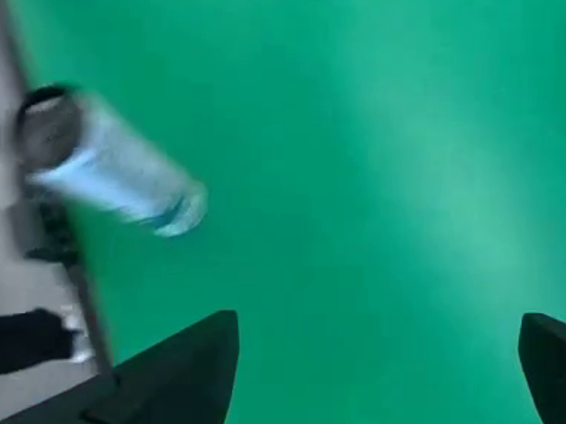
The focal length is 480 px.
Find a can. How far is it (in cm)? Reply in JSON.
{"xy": [90, 160], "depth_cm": 28.0}
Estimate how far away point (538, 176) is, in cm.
39.1
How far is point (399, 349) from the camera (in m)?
0.381
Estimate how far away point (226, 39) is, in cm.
45.1
